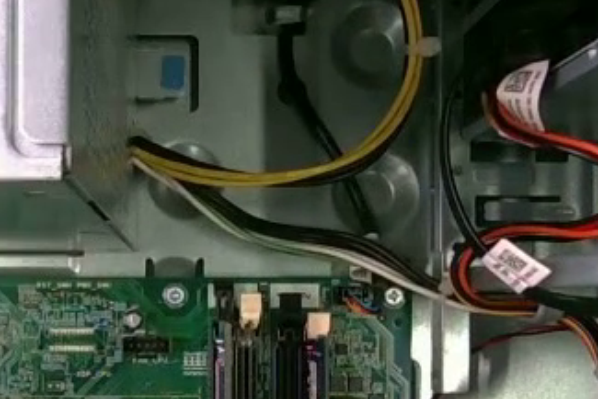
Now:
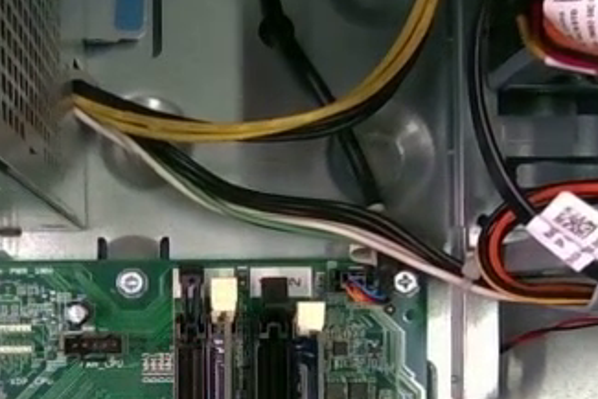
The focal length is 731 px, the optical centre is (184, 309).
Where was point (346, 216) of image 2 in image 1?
[347, 243]
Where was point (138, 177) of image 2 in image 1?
[178, 208]
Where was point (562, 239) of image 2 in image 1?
[505, 270]
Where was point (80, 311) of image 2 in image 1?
[136, 318]
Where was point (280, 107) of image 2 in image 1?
[295, 154]
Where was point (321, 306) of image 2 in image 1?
[327, 315]
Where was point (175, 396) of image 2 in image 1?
[210, 386]
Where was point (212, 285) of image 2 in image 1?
[241, 299]
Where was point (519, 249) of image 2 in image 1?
[482, 272]
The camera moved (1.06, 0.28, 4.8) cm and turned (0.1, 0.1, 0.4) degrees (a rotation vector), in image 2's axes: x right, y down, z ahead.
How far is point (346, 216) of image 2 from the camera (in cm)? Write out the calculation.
Same point in image 1: (347, 243)
Lens distortion: small
Corrected for the turn = (347, 243) rotated by (-0.1, -0.1, -0.4) degrees = (345, 243)
Parallax in y = 243 - 216 = 27 px
Pixels from centre = 243 - 309 = -66 px
Depth = (focal length × move down - pixels from centre × move ahead) / parallax = (731 × 0.28 - (-66) × 4.8) / 27 = (204.68 - (-316.8)) / 27 = 521.48 / 27 = 19.3 cm
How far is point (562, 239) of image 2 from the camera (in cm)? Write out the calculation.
Same point in image 1: (505, 270)
Lens distortion: small
Corrected for the turn = (505, 270) rotated by (-0.1, -0.1, -0.4) degrees = (503, 269)
Parallax in x = 503 - 562 = -59 px
Pixels from centre = 503 - 184 = 319 px
Depth = (focal length × move right - pixels from centre × move ahead) / parallax = (731 × 1.06 - 319 × 4.8) / (-59) = (774.86 - 1531.2) / (-59) = -756.34 / (-59) = 12.8 cm
